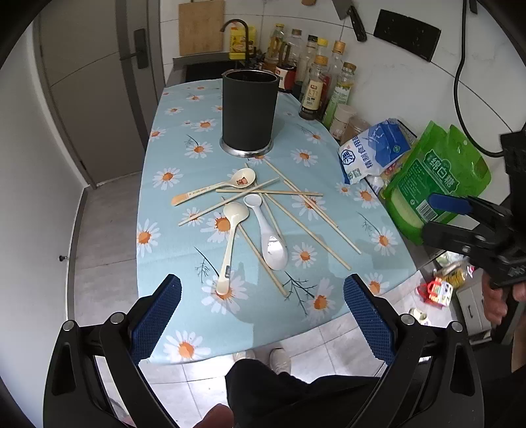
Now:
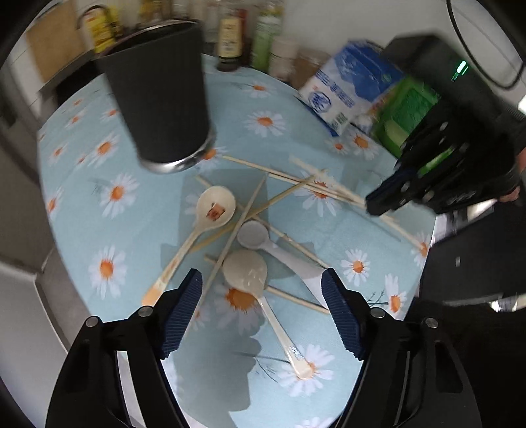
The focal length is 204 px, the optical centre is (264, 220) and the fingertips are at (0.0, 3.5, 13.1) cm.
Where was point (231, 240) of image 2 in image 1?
[238, 195]
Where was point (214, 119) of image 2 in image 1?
[275, 141]
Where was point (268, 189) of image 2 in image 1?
[277, 185]
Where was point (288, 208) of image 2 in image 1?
[282, 200]
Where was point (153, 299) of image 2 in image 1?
[181, 199]
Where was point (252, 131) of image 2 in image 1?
[292, 157]
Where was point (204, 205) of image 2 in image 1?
[238, 175]
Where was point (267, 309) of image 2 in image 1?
[231, 237]
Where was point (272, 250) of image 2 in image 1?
[257, 212]
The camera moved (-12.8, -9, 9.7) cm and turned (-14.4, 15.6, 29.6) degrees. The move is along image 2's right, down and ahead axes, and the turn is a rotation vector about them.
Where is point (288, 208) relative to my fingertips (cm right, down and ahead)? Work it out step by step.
Same point in image 1: (282, 200)
Lens distortion: small
With the camera's turn undone = (282, 200) rotated by (14.4, -15.6, -29.6) degrees = (200, 155)
Shift in x = 200 - 288 = -88 px
Pixels from centre = 200 - 264 = -64 px
Depth = (focal length × move right - pixels from centre × move ahead) / shift = (204 × (-12.8) - (-64) × 9.7) / (-88) = (-2611.2 - (-620.8)) / (-88) = -1990.4 / (-88) = 22.6 cm
Right of the camera = (x - centre x) × depth / focal length = (288 - 264) × 22.6 / 204 = 2.7 cm
Down from the camera = (y - centre y) × depth / focal length = (208 - 220) × 22.6 / 204 = -1.3 cm
From the fingertips = (right, down, depth) - fingertips = (2.7, -1.3, 22.6) - (0.0, 3.5, 13.1) = (2.7, -4.8, 9.5) cm
Between the fingers? no
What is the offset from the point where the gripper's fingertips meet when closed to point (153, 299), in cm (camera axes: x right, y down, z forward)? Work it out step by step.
Same point in image 1: (181, 199)
Lens distortion: too large to triangulate
Depth ≈ 17.4 cm
Right of the camera ≈ -11.3 cm
Down from the camera ≈ 8.1 cm
From the fingertips = (right, down, depth) - fingertips = (-11.3, 8.1, 17.4) - (0.0, 3.5, 13.1) = (-11.3, 4.6, 4.3) cm
Between the fingers? no
